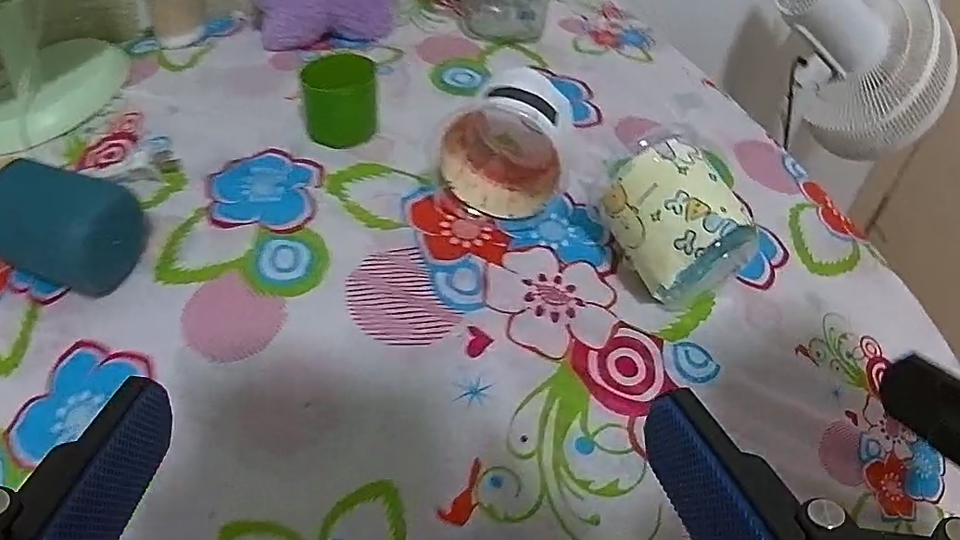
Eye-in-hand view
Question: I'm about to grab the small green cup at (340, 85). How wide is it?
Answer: 4.8 cm

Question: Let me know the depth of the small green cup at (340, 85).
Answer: 38.3 cm

